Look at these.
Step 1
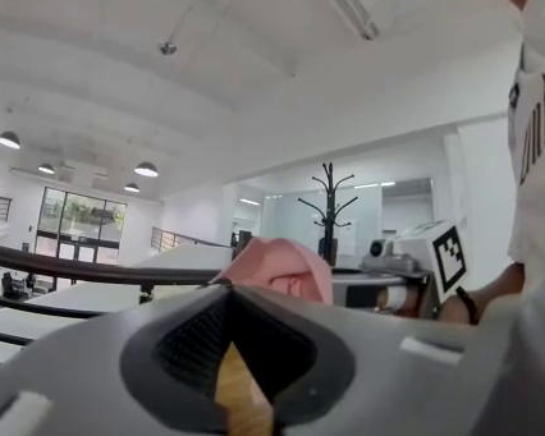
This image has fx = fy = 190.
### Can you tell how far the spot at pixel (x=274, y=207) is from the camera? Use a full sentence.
The estimated depth of the spot at pixel (x=274, y=207) from the camera is 4.98m.

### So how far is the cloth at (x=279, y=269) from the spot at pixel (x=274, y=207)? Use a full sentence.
Measured point to point, the cloth at (x=279, y=269) and the spot at pixel (x=274, y=207) are 4.86m apart.

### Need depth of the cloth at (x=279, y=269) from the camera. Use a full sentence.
Seen from the camera, the cloth at (x=279, y=269) lies at a depth of 0.13m.

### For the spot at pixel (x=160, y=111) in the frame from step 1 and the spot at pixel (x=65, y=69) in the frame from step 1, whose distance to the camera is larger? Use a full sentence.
Between the spot at pixel (x=160, y=111) in the frame from step 1 and the spot at pixel (x=65, y=69) in the frame from step 1, the greater distance from the camera belongs to the spot at pixel (x=160, y=111) in the frame from step 1.

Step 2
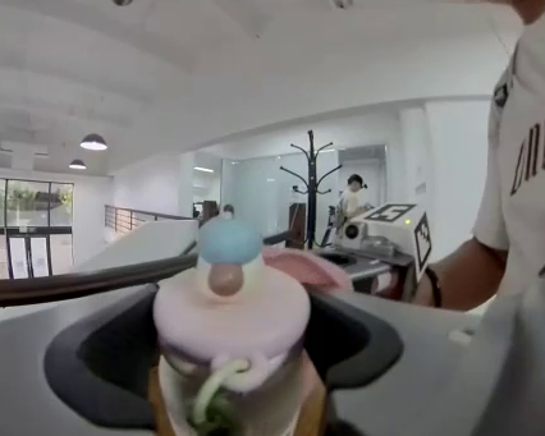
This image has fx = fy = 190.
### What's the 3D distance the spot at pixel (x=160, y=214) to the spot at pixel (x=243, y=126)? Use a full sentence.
A straight line from the spot at pixel (x=160, y=214) to the spot at pixel (x=243, y=126) would be 2.68m long.

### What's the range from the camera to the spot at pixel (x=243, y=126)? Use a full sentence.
Measured from the camera, the spot at pixel (x=243, y=126) is 2.19m away.

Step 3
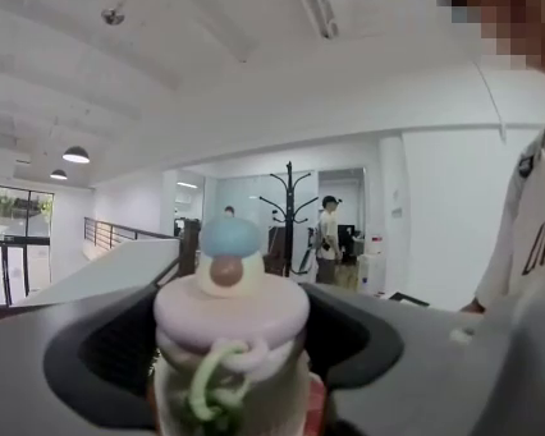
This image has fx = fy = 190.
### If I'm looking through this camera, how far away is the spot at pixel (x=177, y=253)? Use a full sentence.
From where the picture was taken, the spot at pixel (x=177, y=253) is about 2.57m away.

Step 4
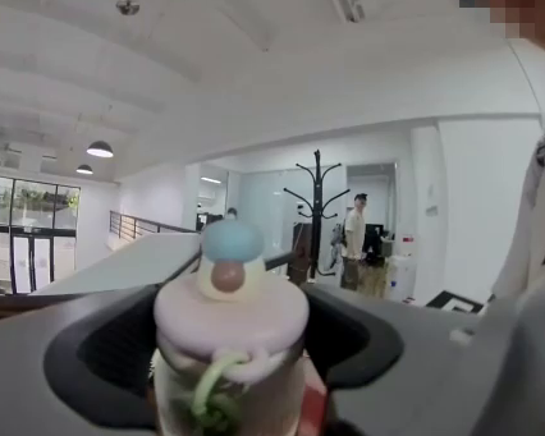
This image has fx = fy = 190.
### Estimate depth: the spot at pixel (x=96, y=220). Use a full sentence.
The estimated depth of the spot at pixel (x=96, y=220) from the camera is 4.98m.

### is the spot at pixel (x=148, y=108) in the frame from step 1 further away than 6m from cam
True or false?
false

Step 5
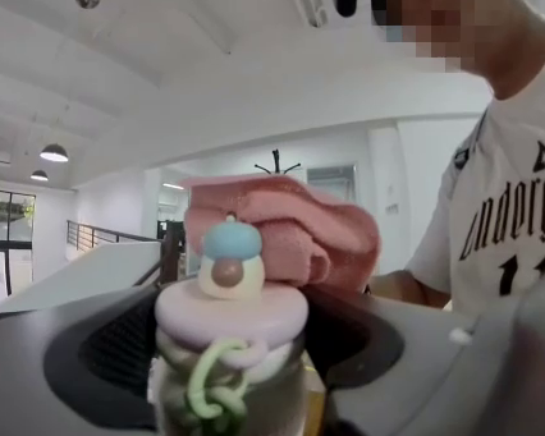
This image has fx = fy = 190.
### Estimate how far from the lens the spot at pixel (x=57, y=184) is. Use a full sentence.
The photo places the spot at pixel (x=57, y=184) at a depth of 3.59m.

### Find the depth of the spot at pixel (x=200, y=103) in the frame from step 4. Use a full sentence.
From the lens, the spot at pixel (x=200, y=103) in the frame from step 4 is about 2.70m away.

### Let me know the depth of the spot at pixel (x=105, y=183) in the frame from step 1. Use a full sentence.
In camera coordinates, the spot at pixel (x=105, y=183) in the frame from step 1 has a depth of 4.90m.

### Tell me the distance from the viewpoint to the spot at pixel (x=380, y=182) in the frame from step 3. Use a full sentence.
Along the camera's viewing axis, the spot at pixel (x=380, y=182) in the frame from step 3 is 3.31m out.

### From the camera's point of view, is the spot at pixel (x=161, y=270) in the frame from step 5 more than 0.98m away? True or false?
true

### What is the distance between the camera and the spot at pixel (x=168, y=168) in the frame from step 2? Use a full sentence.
The spot at pixel (x=168, y=168) in the frame from step 2 has a depth from the camera of 3.51m.

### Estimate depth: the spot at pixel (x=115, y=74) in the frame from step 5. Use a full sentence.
The distance between the camera and the spot at pixel (x=115, y=74) in the frame from step 5 comes out to 1.93m.

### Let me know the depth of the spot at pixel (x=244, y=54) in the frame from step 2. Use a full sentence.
The spot at pixel (x=244, y=54) in the frame from step 2 sits 2.08m from the camera.

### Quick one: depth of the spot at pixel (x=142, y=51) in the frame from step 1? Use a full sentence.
The spot at pixel (x=142, y=51) in the frame from step 1 lies at roughly 1.80m from the camera.

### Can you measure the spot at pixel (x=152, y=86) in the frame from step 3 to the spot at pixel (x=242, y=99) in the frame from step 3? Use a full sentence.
As the crow flies, the spot at pixel (x=152, y=86) in the frame from step 3 to the spot at pixel (x=242, y=99) in the frame from step 3 is 1.93m.

